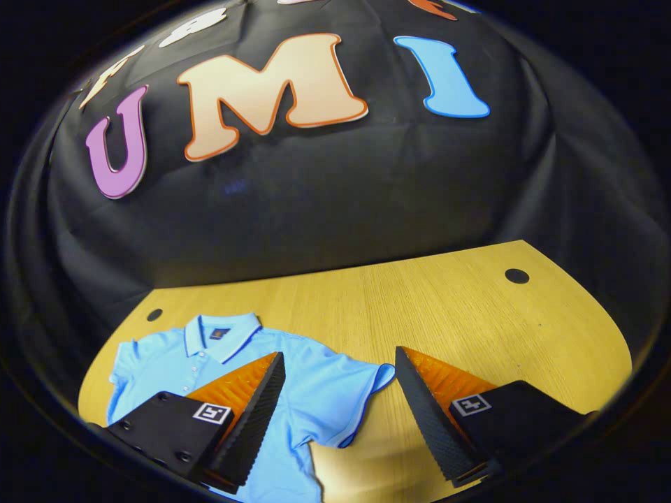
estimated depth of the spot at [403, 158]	38 cm
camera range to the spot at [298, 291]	43 cm
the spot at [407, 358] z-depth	12 cm
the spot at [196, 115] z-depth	29 cm
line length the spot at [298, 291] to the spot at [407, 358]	33 cm
